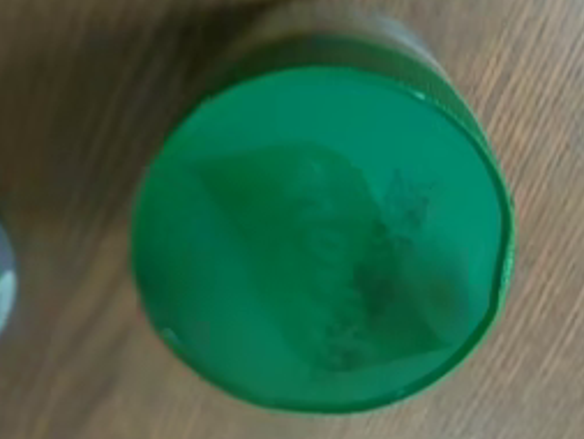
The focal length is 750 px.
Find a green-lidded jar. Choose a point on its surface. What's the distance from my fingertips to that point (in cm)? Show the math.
Where the fingertips would meet: pixel (349, 418), depth ≈ 9.5 cm
Green-lidded jar: pixel (324, 216), depth ≈ 12.4 cm
Forward = object depth - fingertip depth = 12.4 - 9.5 = 2.9 cm
Right of the fingertips ≈ -0.4 cm
Down from the fingertips ≈ -2.3 cm
Distance = √(forward² + right² + down²) = √(2.9² + (-0.4)² + (-2.3)²) = 3.7 cm
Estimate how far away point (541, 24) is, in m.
0.20
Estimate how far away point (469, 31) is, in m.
0.20
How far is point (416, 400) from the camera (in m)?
0.24
